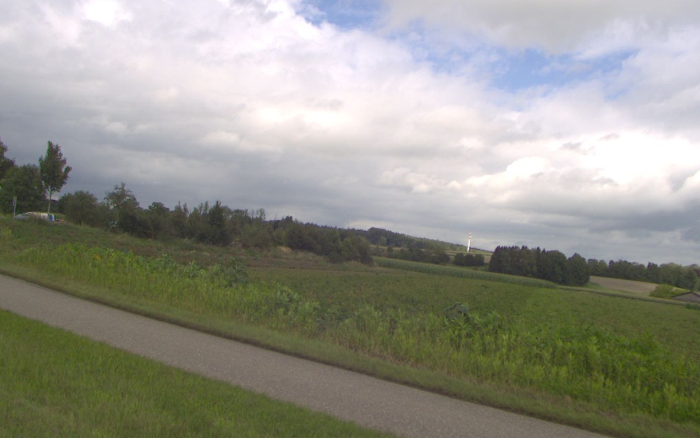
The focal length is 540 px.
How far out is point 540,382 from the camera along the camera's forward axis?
26.4 ft

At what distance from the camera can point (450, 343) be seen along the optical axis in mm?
9308

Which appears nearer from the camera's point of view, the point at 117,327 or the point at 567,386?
the point at 567,386

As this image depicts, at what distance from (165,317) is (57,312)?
190 centimetres

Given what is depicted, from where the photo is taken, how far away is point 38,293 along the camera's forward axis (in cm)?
1191

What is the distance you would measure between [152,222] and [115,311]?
5378 cm

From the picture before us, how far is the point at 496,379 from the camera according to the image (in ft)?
27.1

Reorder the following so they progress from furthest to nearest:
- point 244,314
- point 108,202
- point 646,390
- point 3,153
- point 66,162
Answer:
point 108,202
point 66,162
point 3,153
point 244,314
point 646,390

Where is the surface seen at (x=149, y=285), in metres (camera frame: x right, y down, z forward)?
(-5.55, 1.78, 14.86)

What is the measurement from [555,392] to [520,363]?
2.05 feet

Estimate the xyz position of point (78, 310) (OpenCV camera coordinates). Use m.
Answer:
(-5.20, 1.69, 10.26)

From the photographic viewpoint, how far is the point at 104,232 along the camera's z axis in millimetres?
54701

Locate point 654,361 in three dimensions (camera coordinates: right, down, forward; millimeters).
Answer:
(5205, 2358, 9195)

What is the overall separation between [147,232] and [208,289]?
51.8 meters

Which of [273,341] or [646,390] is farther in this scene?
[273,341]

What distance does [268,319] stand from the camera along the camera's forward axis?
11.8m

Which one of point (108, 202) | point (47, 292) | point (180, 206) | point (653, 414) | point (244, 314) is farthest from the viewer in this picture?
point (180, 206)

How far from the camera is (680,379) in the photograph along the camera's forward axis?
7862mm

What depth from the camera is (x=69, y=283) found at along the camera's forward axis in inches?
549

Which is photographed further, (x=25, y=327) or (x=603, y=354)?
(x=603, y=354)

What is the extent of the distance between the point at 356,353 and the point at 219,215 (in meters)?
67.4

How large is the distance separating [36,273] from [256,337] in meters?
9.22

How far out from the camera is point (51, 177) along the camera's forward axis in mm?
50514
